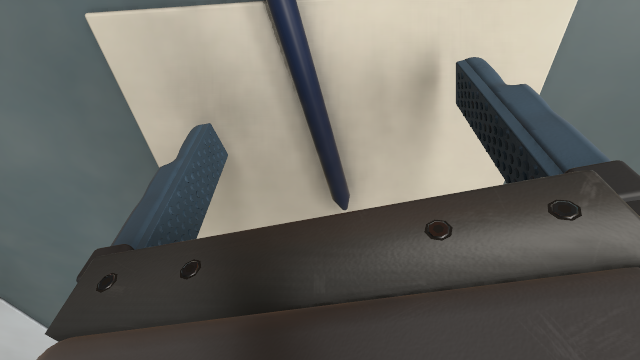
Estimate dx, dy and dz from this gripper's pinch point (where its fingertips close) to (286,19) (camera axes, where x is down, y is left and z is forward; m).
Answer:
(-0.036, 0.019, -0.014)

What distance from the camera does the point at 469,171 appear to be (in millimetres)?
204

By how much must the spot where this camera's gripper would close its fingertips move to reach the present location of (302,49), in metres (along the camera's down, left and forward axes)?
(-0.027, 0.012, -0.005)

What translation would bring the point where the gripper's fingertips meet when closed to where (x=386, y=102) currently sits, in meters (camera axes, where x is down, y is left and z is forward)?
(-0.011, -0.031, 0.024)

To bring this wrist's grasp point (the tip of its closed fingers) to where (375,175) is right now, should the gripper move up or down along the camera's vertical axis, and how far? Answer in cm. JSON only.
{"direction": "down", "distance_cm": 2.8}

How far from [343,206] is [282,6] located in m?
0.122

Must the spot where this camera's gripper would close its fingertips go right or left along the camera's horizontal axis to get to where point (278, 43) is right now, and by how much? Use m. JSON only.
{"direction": "left", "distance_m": 0.024}

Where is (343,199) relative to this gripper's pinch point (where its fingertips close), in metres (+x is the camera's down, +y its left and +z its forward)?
(0.043, -0.010, 0.054)

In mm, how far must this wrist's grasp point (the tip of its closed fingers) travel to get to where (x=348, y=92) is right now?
27

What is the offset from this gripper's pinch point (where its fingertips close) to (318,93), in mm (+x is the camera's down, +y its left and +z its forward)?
(-12, 5, 10)

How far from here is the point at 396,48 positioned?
0.508 feet

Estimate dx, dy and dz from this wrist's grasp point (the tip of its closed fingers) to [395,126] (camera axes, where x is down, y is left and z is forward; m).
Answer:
(0.001, -0.038, 0.033)

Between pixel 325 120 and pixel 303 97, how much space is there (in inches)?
0.69

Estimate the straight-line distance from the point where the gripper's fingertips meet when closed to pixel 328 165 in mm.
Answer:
43

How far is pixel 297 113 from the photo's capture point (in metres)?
0.178

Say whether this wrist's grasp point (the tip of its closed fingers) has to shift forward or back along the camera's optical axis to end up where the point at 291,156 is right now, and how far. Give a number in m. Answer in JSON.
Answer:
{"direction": "forward", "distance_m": 0.048}

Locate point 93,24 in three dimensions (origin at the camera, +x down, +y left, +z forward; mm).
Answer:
(-71, 104, 149)

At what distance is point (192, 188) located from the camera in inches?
5.02

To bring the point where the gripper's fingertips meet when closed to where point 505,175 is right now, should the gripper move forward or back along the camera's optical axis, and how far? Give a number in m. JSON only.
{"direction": "back", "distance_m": 0.045}
